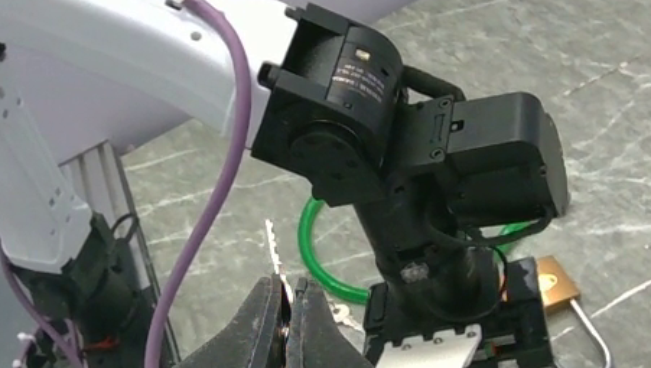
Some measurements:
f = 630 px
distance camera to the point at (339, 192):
33 cm.
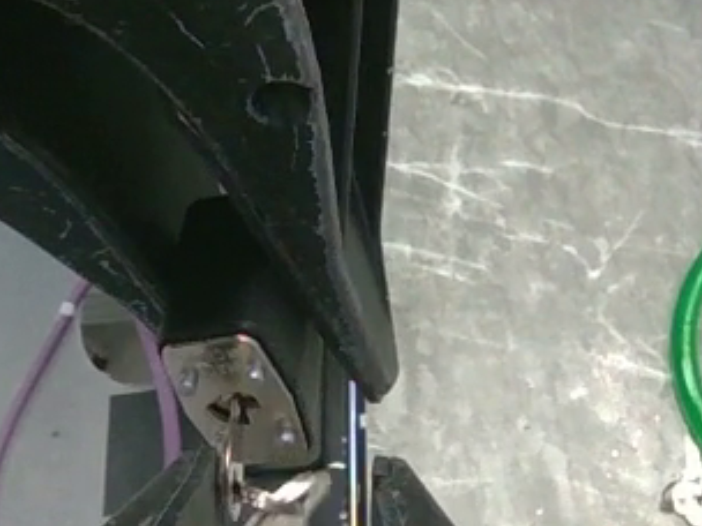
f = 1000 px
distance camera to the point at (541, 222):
53 cm.
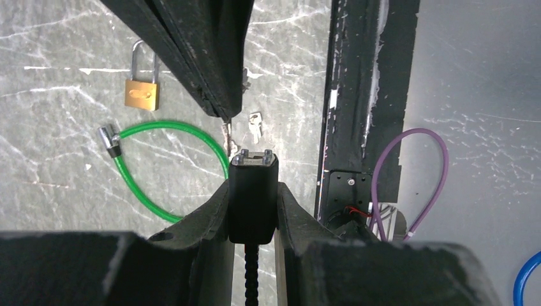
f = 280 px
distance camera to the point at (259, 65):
45 cm.
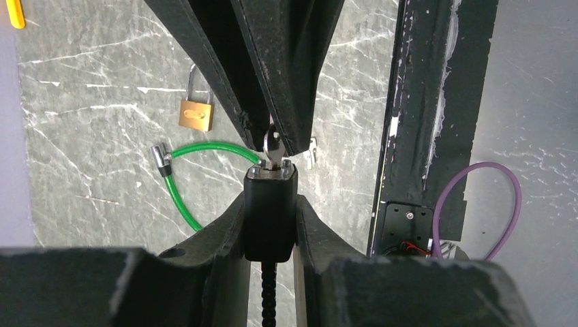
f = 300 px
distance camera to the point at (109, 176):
57 cm.
